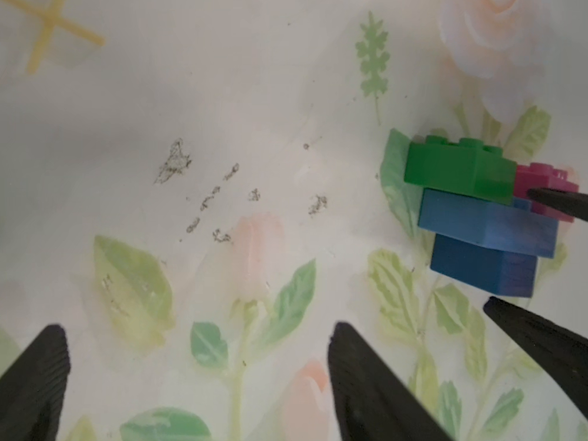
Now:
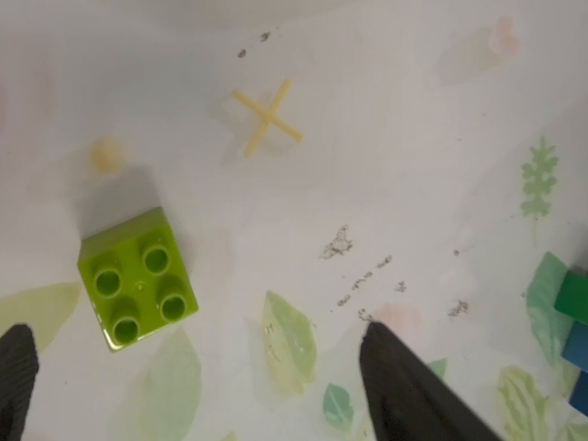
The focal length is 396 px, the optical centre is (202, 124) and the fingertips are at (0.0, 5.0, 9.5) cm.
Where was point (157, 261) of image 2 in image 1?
out of view
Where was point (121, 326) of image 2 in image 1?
out of view
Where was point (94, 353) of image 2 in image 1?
out of view
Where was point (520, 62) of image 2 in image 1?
out of view
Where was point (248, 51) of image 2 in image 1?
out of view
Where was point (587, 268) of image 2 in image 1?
[426, 135]
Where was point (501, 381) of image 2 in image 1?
[370, 267]
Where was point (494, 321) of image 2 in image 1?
[354, 209]
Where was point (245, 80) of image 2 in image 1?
out of view
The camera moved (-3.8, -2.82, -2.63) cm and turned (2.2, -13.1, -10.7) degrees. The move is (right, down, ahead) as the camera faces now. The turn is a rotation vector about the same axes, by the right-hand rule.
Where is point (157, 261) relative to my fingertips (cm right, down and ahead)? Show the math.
Match in image 1: out of view, so can't triangulate
Depth ≈ 12.9 cm
Right of the camera ≈ -1.5 cm
Down from the camera ≈ 4.2 cm
Offset = (right, down, depth) - fingertips = (-1.5, 4.2, 12.9) - (0.0, 5.0, 9.5) = (-1.5, -0.8, 3.4) cm
Between the fingers? no
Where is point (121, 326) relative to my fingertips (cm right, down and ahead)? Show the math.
Match in image 1: out of view, so can't triangulate
Depth ≈ 12.8 cm
Right of the camera ≈ -2.6 cm
Down from the camera ≈ 6.1 cm
Offset = (right, down, depth) - fingertips = (-2.6, 6.1, 12.8) - (0.0, 5.0, 9.5) = (-2.6, 1.1, 3.3) cm
Between the fingers? no
